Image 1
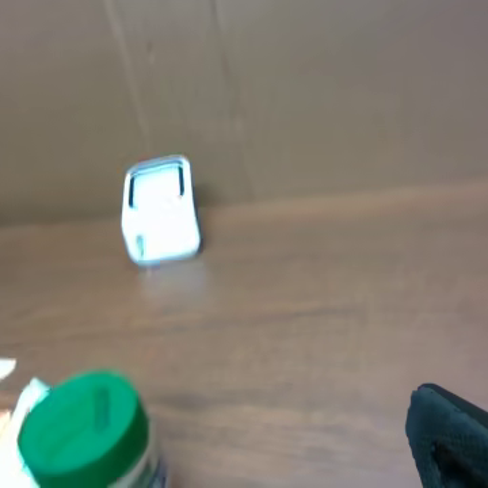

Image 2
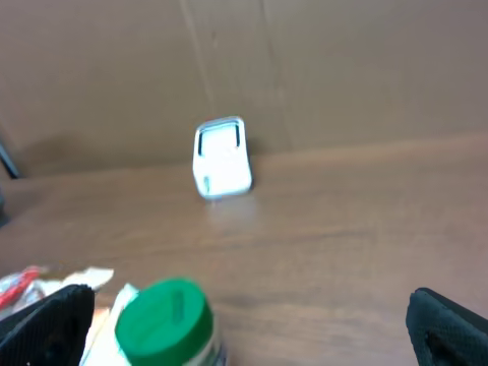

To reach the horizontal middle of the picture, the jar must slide right.
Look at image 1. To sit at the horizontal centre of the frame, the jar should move right.
